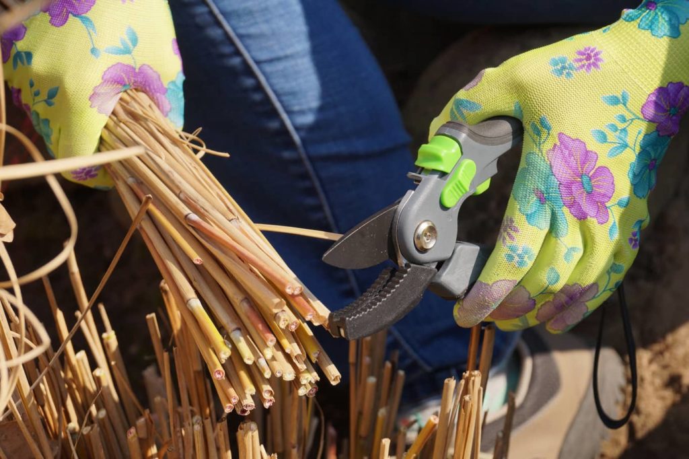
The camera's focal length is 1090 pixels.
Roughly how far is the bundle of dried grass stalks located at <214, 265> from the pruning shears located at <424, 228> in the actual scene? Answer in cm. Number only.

11.4

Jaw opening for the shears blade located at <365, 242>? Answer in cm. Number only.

2.4

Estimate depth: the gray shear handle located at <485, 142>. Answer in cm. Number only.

61.5

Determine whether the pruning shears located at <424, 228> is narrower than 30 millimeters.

no

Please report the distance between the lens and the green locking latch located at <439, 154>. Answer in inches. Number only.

23.4

